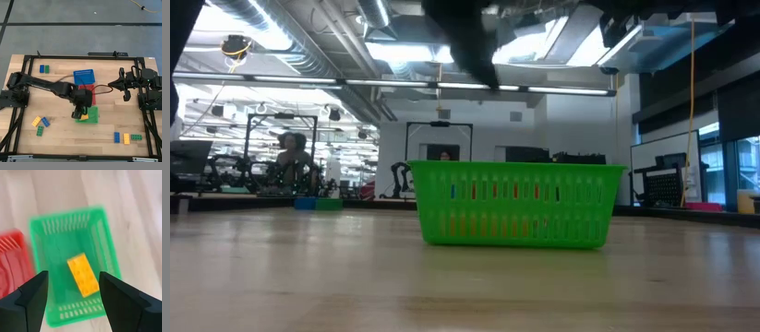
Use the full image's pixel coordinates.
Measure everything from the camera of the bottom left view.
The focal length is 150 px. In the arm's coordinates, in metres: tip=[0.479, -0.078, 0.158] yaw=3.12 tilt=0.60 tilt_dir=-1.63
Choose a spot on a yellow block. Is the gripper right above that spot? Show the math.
Yellow block: at (83, 274)
Spot straight below the gripper: (64, 284)
Gap right in the image ≈ 0.030 m
Gap up in the image ≈ 0.016 m
Image right, in the arm's axes = (cos(yaw), sin(yaw)) = (cos(3.12), sin(3.12)) = (-1.000, 0.022)
Image up, in the arm's axes = (-sin(yaw), cos(yaw)) = (-0.022, -1.000)
Move = gap right * image right + gap up * image up = 0.030 * (-1.000, 0.022) + 0.016 * (-0.022, -1.000) = (-0.030, -0.015) m
New position = tip + move = (0.479, -0.078) + (-0.030, -0.015) = (0.449, -0.093) m
Distance to move = sqrt((-0.030)^2 + (-0.015)^2) = 0.034 m
Lined up (within 0.02 m)? 0.034 >= 0.02, so no
